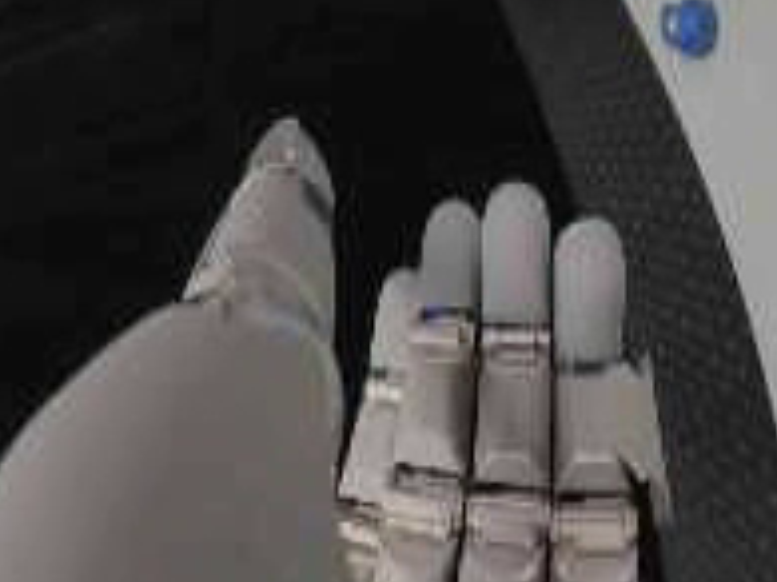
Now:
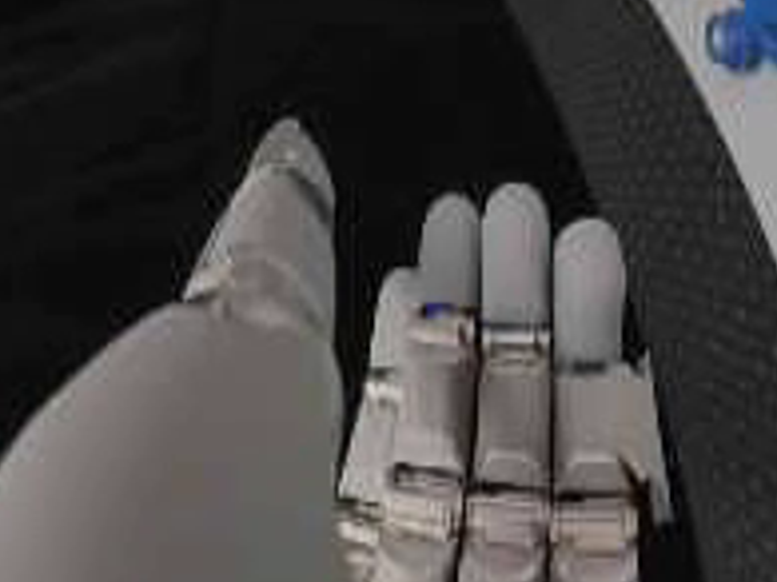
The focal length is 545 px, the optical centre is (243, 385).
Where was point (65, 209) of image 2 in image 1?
[61, 172]
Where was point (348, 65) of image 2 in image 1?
[342, 40]
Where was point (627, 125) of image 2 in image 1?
[597, 108]
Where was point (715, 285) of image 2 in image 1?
[671, 258]
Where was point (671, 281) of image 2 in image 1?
[633, 255]
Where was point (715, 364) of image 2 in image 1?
[670, 333]
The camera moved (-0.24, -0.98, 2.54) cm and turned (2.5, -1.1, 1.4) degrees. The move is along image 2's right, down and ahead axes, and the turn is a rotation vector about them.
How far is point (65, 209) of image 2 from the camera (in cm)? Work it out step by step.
Same point in image 1: (61, 172)
Lens distortion: too large to triangulate
Estimated depth ≈ 95.9 cm
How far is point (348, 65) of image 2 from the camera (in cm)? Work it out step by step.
Same point in image 1: (342, 40)
Lens distortion: too large to triangulate
Estimated depth ≈ 92.8 cm
